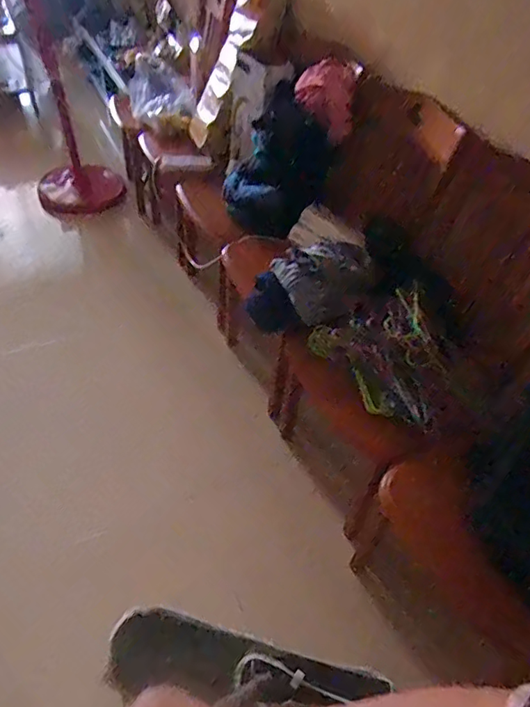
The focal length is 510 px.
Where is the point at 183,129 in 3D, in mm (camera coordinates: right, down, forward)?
(-323, -895, 2030)

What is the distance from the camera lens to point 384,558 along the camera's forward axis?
1.066 metres

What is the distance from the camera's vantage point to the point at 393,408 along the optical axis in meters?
1.131

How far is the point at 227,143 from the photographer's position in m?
1.894

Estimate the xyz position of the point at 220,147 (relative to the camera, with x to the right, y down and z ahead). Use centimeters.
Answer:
(-17.0, -78.0, 193.1)

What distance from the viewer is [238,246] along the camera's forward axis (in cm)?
156.9

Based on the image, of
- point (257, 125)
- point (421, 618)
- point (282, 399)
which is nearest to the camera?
point (421, 618)

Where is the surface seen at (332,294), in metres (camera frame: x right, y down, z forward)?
(0.170, -0.147, 1.277)

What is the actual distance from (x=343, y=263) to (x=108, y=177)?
1.731 metres

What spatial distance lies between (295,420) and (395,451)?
36.7 cm

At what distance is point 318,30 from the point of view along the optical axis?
1.511 meters

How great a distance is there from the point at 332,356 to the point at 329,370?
0.050 metres

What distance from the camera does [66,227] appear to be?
269.0 centimetres

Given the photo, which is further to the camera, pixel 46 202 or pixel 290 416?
pixel 46 202

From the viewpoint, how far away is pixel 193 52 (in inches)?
84.87

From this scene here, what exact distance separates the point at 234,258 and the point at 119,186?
133.5 cm

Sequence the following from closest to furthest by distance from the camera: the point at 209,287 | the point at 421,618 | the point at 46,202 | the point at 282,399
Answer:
the point at 421,618 < the point at 282,399 < the point at 209,287 < the point at 46,202

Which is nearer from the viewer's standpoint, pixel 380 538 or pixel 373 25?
pixel 380 538

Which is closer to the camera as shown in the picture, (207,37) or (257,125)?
(257,125)

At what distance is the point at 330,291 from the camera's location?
1.274 meters

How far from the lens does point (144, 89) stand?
2080 mm

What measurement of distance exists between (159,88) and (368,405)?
64.58 inches

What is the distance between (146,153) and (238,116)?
527 millimetres
